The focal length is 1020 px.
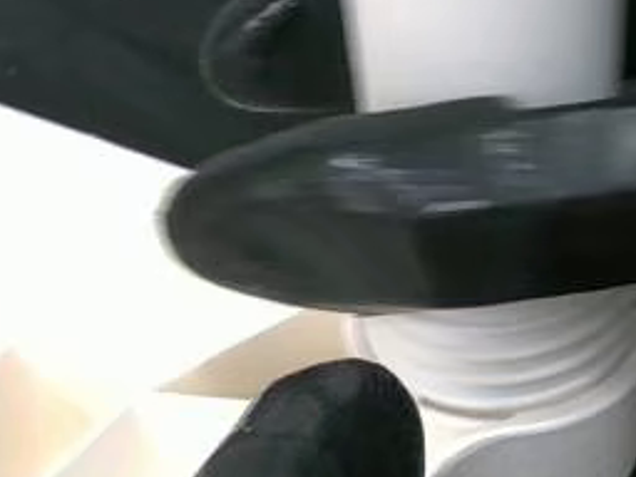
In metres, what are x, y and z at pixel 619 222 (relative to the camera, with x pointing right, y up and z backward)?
(0.035, 0.002, -0.114)

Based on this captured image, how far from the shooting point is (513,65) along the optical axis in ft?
0.42

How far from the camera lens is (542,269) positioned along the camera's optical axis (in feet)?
0.39

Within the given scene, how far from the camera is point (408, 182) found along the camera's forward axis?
0.12m

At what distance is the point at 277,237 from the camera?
0.419 feet

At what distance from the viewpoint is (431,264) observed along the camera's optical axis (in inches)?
4.64

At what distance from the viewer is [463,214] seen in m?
0.11

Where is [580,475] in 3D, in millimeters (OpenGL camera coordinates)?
(48, -43, -178)

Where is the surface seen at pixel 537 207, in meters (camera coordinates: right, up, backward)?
(0.025, 0.004, -0.113)

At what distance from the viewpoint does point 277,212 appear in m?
0.13

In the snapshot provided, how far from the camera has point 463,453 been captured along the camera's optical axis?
16.3cm

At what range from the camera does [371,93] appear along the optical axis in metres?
0.14
